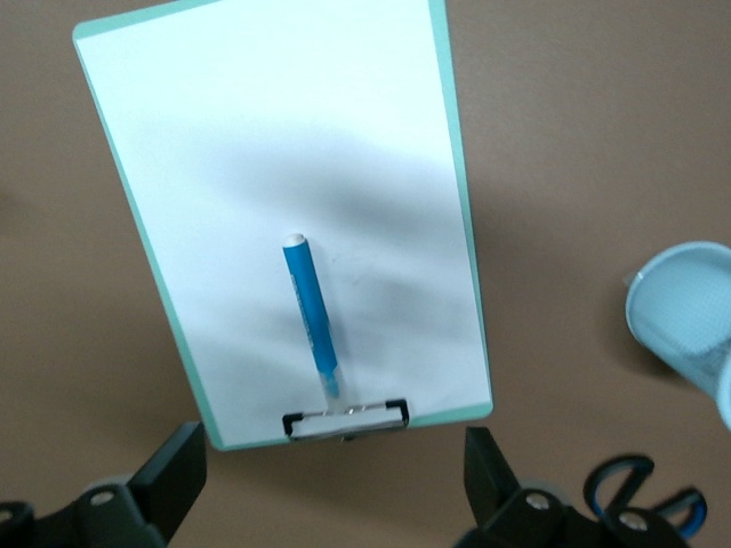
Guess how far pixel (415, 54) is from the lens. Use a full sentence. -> The picture puts pixel (415, 54) at a depth of 0.260 metres.
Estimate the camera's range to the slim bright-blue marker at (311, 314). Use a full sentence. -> Measured from the camera, the slim bright-blue marker at (311, 314) is 0.298 metres away.
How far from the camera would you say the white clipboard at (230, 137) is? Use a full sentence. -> The z-distance from the camera to the white clipboard at (230, 137) is 0.280 metres.
